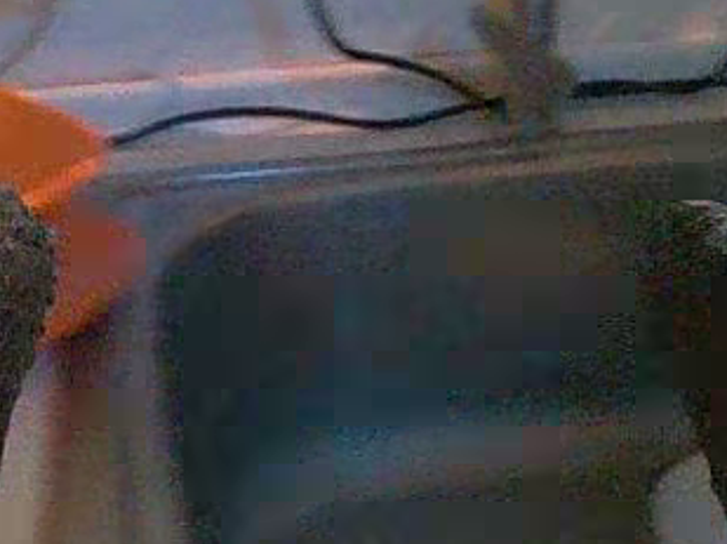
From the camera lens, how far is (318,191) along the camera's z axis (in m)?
0.484

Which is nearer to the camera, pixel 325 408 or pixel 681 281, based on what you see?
pixel 681 281

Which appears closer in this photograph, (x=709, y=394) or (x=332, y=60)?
(x=709, y=394)

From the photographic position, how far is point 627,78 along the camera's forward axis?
60.4 centimetres

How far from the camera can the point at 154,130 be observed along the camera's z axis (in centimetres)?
53.0

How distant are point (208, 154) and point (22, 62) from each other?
0.374ft

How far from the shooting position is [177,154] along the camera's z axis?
0.512 m

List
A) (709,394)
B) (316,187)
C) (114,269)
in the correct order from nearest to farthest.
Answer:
(709,394) < (114,269) < (316,187)

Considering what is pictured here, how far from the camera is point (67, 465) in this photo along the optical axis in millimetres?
283

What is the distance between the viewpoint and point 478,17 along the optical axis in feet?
1.623

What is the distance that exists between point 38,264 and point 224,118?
0.454m

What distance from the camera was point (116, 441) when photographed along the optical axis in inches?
11.59

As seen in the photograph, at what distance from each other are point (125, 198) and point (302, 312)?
106 millimetres

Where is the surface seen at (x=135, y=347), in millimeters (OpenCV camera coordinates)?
(-83, 27, 345)

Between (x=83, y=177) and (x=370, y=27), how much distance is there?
0.875ft

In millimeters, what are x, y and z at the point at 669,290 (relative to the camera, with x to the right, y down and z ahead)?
(31, 2, 101)

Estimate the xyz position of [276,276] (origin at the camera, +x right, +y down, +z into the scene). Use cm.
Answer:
(-4.4, 0.3, 48.2)

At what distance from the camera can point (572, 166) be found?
518 mm

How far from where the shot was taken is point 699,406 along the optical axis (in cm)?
9.7

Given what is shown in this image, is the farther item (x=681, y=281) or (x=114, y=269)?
(x=114, y=269)

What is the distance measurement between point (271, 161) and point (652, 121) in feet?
0.727

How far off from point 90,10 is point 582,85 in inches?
11.80

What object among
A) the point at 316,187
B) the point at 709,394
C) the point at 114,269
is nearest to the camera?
the point at 709,394
